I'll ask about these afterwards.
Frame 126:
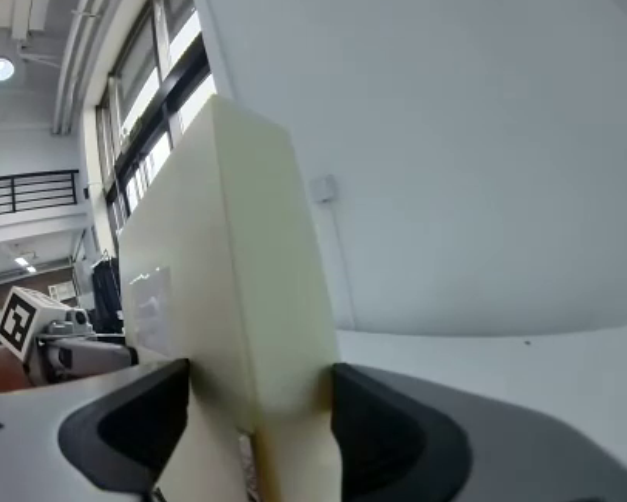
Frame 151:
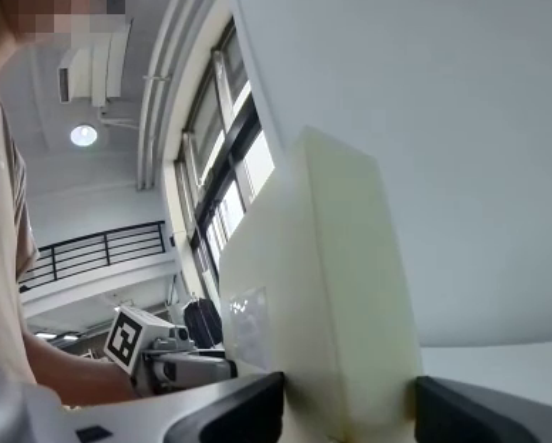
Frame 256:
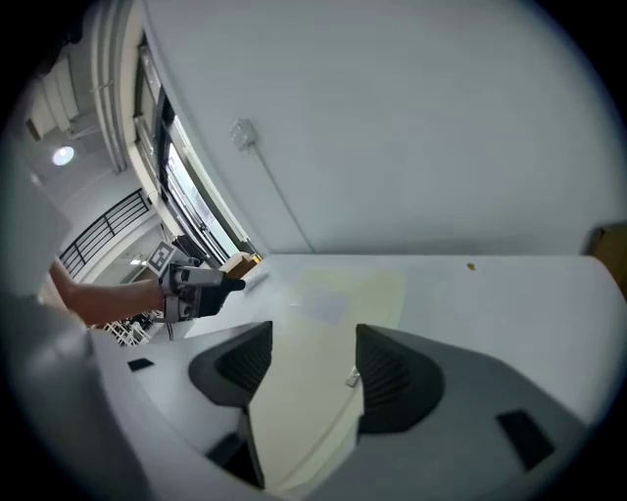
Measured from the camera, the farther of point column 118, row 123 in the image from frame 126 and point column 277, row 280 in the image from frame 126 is point column 118, row 123 in the image from frame 126.
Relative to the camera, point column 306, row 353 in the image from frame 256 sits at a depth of 239 mm.
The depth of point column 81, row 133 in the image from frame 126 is 2785 mm.
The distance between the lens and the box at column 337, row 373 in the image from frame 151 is 73 mm.
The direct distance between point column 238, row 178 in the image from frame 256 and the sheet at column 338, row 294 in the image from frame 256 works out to 615 mm.
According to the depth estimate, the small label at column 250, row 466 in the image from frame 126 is 65 mm from the camera.
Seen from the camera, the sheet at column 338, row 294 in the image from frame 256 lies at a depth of 322 mm.
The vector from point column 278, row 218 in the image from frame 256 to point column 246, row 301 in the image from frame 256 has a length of 353 mm.
